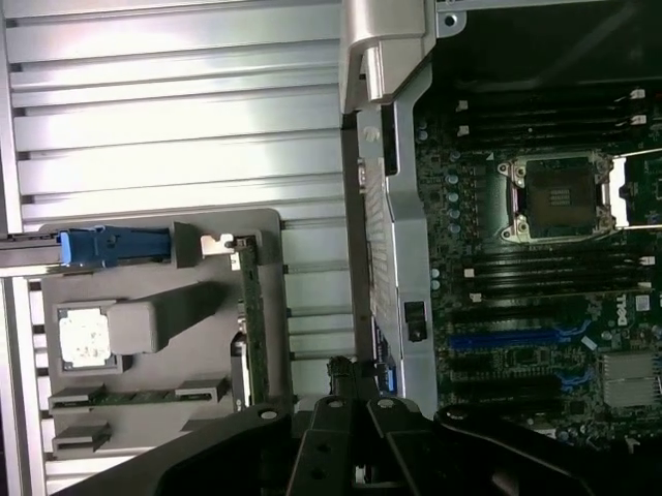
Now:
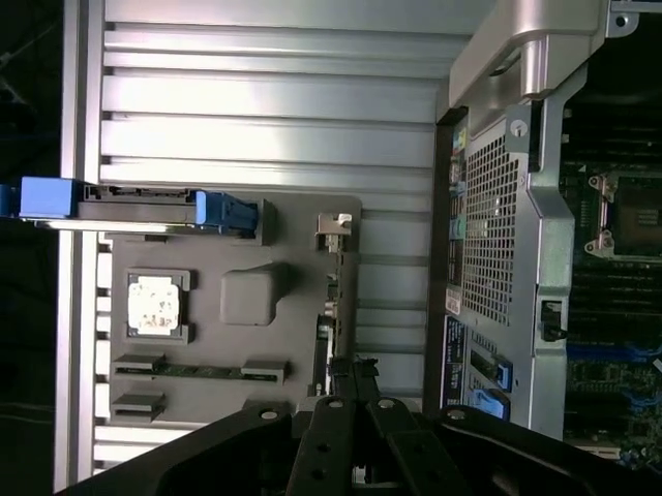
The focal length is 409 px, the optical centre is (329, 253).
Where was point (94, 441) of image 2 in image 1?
[46, 477]
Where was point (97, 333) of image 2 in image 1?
[37, 369]
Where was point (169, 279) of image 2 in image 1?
[97, 310]
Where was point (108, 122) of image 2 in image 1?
[25, 162]
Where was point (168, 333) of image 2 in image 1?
[102, 363]
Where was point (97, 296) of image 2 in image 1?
[34, 333]
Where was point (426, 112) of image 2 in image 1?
[333, 117]
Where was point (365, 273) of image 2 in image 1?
[292, 282]
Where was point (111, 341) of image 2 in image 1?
[50, 376]
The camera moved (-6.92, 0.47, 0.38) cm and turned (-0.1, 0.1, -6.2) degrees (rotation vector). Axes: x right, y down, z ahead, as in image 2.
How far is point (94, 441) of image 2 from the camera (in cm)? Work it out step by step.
Match in image 1: (46, 477)
Lens distortion: small
With the camera's turn undone = (46, 477) rotated by (0.1, -0.1, 6.2) degrees = (23, 444)
Parallax in x = 23 - 94 = -71 px
Pixels from centre = 23 - 329 = -306 px
Depth = (focal length * move right - pixels from centre * move ahead) / parallax = (409 * (-6.92) - (-306) * 0.38) / (-71) = (-2830.28 - (-116.28)) / (-71) = -2714 / (-71) = 38.2 cm
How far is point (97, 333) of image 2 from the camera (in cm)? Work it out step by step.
Match in image 1: (37, 369)
Lens distortion: small
With the camera's turn undone = (37, 369) rotated by (0.1, -0.1, 6.2) degrees = (25, 336)
Parallax in x = 25 - 97 = -72 px
Pixels from centre = 25 - 329 = -304 px
Depth = (focal length * move right - pixels from centre * move ahead) / parallax = (409 * (-6.92) - (-304) * 0.38) / (-72) = (-2830.28 - (-115.52)) / (-72) = -2714.76 / (-72) = 37.7 cm
